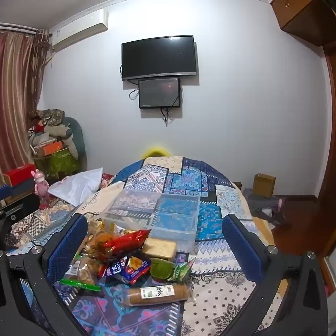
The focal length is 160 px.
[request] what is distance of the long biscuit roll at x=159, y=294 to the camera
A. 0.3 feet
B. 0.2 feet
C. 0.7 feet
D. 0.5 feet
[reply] C.
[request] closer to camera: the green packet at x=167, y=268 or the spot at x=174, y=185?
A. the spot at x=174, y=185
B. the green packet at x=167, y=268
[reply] B.
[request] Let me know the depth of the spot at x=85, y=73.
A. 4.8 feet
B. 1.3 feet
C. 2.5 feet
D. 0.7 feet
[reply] A.
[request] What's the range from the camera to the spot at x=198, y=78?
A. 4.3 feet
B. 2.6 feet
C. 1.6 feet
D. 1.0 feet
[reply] A.
